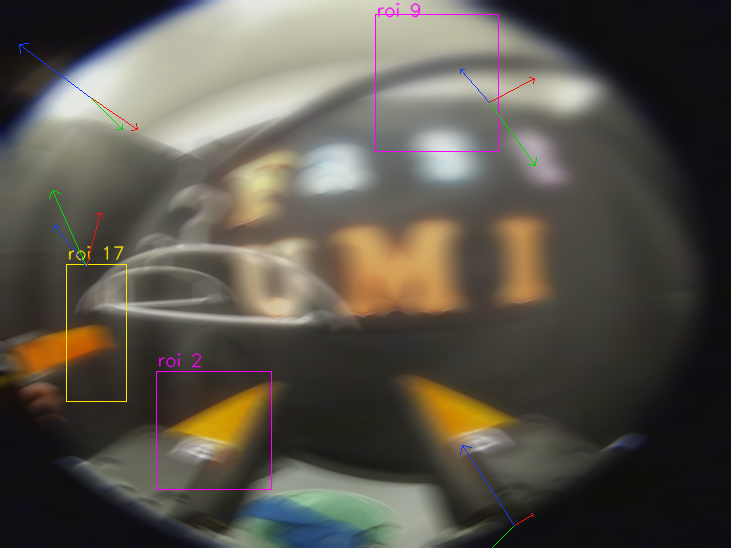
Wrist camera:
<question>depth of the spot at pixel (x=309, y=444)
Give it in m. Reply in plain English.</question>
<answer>The estimated depth of the spot at pixel (x=309, y=444) from the camera is 0.855 m.</answer>
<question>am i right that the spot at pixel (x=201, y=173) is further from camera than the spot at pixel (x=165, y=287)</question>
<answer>Yes.</answer>
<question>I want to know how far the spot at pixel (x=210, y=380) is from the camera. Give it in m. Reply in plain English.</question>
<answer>Along the camera's viewing axis, the spot at pixel (x=210, y=380) is 0.898 m out.</answer>
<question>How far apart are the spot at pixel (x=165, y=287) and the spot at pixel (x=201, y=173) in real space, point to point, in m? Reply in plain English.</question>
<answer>The actual distance between the spot at pixel (x=165, y=287) and the spot at pixel (x=201, y=173) is close to 0.684 m.</answer>
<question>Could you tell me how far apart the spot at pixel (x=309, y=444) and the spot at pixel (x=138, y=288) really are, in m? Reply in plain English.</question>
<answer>The actual distance between the spot at pixel (x=309, y=444) and the spot at pixel (x=138, y=288) is close to 1.076 m.</answer>
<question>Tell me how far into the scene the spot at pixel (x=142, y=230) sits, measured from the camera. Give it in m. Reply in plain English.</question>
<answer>The spot at pixel (x=142, y=230) is at a depth of 0.695 m.</answer>
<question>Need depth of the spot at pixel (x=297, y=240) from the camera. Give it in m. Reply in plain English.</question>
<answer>Looking through the camera, the spot at pixel (x=297, y=240) is about 0.845 m away.</answer>
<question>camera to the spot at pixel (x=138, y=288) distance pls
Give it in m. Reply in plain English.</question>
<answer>The spot at pixel (x=138, y=288) lies at roughly 0.619 m from the camera.</answer>
